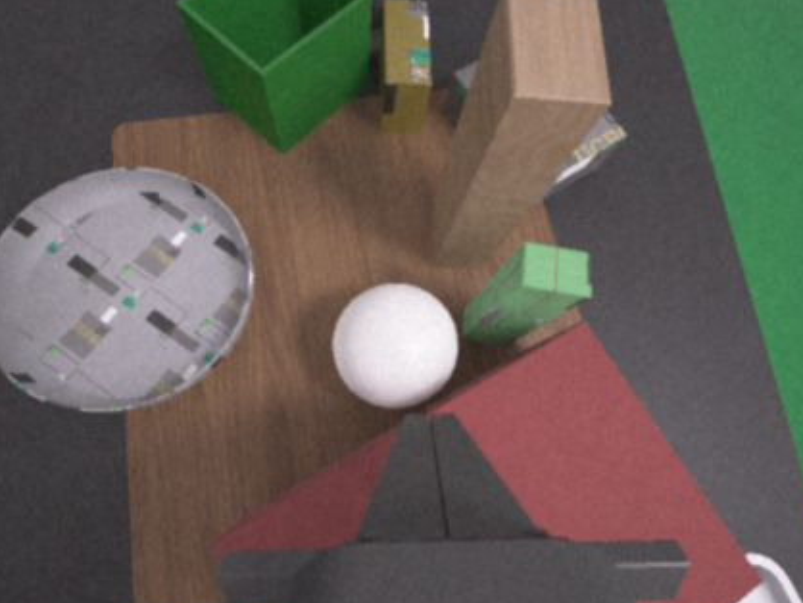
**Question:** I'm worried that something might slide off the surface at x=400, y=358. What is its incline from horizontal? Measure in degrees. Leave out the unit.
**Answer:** 22

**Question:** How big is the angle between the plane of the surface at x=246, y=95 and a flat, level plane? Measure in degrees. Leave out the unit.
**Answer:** 90

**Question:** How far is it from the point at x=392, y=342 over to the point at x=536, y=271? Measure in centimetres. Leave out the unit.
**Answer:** 6.0

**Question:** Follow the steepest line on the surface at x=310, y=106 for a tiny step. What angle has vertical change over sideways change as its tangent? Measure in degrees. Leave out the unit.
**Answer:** 90

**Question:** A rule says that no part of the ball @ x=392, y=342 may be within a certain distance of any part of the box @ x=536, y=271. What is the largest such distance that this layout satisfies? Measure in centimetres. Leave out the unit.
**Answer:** 1.1

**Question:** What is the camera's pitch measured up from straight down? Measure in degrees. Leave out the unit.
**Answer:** 19

